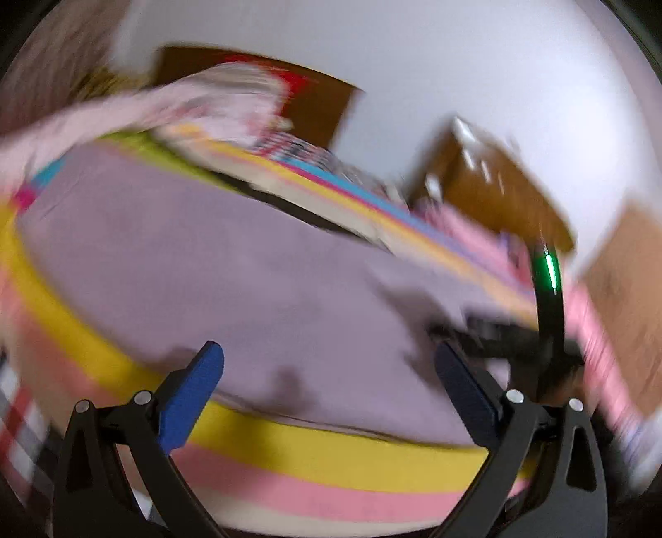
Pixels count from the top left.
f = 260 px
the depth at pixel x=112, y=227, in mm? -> Approximately 150 millimetres
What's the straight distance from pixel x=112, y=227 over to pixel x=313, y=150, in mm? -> Approximately 1368 millimetres
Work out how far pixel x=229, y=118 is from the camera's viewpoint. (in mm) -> Approximately 861 millimetres
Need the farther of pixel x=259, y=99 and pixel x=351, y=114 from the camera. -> Pixel x=351, y=114
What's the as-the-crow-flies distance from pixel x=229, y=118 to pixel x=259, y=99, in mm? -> Approximately 194 millimetres
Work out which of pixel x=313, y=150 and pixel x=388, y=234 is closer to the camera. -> Pixel x=388, y=234
